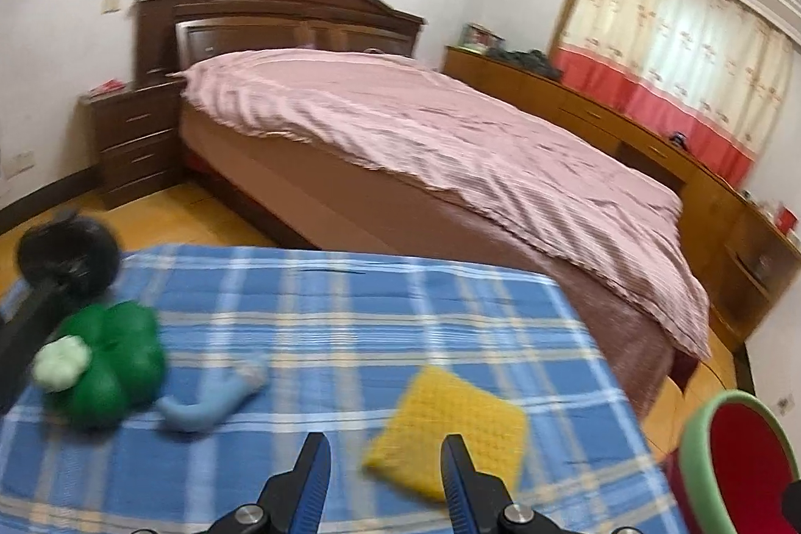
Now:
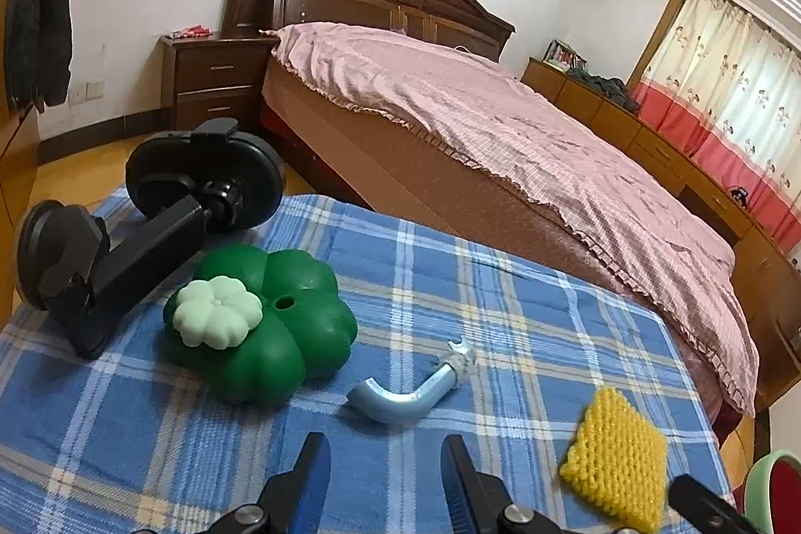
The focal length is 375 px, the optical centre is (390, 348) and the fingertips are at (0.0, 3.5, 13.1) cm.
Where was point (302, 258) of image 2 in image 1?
[130, 307]
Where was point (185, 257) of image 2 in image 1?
[55, 324]
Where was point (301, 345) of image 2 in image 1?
[121, 378]
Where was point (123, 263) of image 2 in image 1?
[8, 339]
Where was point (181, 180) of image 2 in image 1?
[45, 265]
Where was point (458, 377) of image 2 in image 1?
[251, 384]
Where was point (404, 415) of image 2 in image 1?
[196, 423]
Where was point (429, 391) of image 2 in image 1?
[217, 399]
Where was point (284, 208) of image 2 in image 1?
[135, 264]
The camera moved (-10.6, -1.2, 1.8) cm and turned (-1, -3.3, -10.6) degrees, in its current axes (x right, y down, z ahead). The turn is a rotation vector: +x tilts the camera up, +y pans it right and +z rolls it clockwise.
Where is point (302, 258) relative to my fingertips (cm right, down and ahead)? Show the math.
In image 1: (130, 307)
Lens distortion: too large to triangulate
Estimated depth ≈ 19.4 cm
Right of the camera ≈ -4.8 cm
Down from the camera ≈ -4.8 cm
From the fingertips = (right, down, depth) − fingertips = (-4.8, -4.8, 19.4) − (0.0, 3.5, 13.1) = (-4.8, -8.3, 6.3) cm
Would closing now pinch that exact spot? no
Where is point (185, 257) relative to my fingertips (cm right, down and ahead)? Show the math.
In image 1: (55, 324)
Lens distortion: too large to triangulate
Estimated depth ≈ 17.3 cm
Right of the camera ≈ -10.8 cm
Down from the camera ≈ -4.8 cm
From the fingertips = (right, down, depth) − fingertips = (-10.8, -4.8, 17.3) − (0.0, 3.5, 13.1) = (-10.8, -8.3, 4.2) cm
Would closing now pinch that exact spot? no
